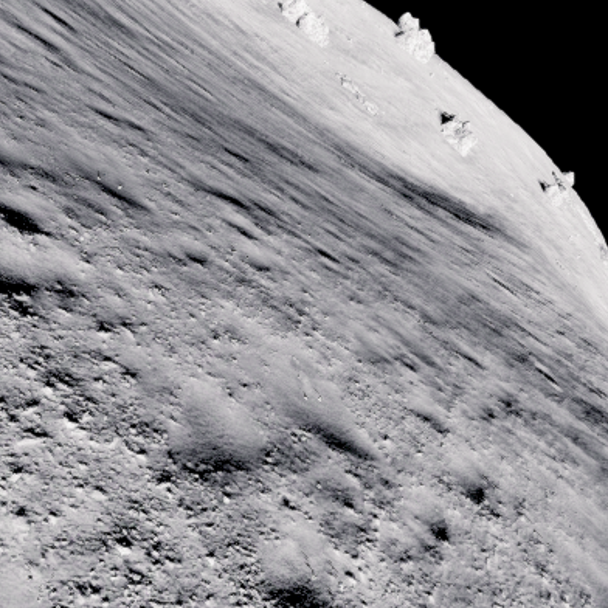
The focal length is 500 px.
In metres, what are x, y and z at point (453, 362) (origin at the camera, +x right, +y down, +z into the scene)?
(2.78, 1.11, 9.98)

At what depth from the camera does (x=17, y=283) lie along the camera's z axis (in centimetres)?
382

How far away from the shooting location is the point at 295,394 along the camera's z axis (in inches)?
211

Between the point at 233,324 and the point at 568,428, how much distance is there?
30.0 ft

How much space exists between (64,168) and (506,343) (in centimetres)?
1216

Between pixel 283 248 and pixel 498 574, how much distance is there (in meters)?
5.54

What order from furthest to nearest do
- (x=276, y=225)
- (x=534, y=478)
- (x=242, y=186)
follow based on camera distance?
(x=242, y=186) → (x=276, y=225) → (x=534, y=478)

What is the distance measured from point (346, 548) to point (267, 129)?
17.7 meters

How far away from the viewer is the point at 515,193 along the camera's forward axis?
76.4 m

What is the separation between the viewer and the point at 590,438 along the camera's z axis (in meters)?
12.2

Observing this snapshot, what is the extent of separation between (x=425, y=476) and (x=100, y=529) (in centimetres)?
413

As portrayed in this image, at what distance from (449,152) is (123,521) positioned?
69.1 meters

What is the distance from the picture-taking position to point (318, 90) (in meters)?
49.5

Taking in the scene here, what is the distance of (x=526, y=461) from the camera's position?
8445 millimetres

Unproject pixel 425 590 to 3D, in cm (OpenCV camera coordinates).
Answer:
(102, 248, 449)

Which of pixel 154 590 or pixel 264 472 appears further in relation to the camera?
pixel 264 472

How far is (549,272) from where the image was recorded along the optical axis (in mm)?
46244

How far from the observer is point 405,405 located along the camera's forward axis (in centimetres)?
702

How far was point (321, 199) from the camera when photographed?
47.6 feet

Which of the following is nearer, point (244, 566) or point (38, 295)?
point (244, 566)

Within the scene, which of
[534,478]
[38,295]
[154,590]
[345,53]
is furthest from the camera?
[345,53]

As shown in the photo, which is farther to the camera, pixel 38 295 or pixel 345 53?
pixel 345 53

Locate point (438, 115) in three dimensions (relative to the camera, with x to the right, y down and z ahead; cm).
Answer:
(1824, -2646, 7293)
